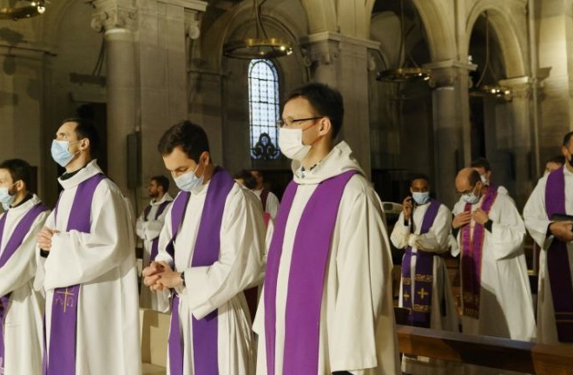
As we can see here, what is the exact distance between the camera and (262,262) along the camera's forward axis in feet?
12.0

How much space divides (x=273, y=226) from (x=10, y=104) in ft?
41.5

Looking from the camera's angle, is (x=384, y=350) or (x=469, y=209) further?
(x=469, y=209)

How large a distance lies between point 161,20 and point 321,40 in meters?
4.14

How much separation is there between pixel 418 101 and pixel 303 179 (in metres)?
22.6

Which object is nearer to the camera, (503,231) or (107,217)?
(107,217)

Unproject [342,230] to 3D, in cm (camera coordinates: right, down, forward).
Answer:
(21, 16, 285)

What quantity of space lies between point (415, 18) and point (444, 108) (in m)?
6.18

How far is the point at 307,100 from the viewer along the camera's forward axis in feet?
9.75

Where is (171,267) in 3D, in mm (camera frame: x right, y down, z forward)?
(-612, 425, 3900)

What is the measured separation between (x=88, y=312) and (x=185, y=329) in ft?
1.91

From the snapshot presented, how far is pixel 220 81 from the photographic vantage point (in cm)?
1936

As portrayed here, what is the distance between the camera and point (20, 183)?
4867 mm

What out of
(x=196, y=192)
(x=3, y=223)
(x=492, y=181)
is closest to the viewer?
(x=196, y=192)

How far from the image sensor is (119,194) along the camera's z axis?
13.4ft

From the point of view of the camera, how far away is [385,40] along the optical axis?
25049 mm

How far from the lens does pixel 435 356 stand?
4.16 meters

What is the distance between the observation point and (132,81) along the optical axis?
10.9 meters

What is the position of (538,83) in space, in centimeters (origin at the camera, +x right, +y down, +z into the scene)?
(745, -309, 2221)

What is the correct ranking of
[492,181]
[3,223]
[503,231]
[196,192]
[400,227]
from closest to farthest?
[196,192]
[3,223]
[503,231]
[400,227]
[492,181]

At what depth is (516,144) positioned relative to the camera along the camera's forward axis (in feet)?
70.9

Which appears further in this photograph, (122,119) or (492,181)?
(492,181)

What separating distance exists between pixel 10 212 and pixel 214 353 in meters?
1.95
